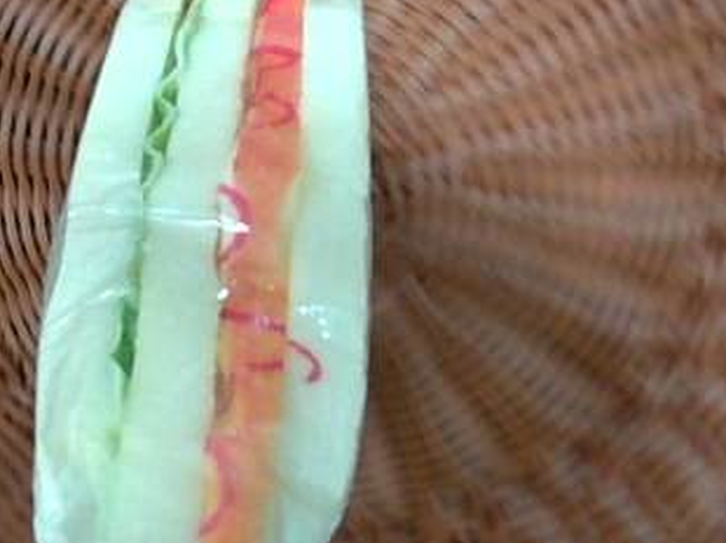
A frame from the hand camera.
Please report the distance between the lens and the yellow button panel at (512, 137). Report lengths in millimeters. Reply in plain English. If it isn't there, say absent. absent
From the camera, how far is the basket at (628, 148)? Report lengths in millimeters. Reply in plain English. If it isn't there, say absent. 245 mm, roughly.
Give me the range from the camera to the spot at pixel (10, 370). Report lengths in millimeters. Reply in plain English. I'd say 269 mm.
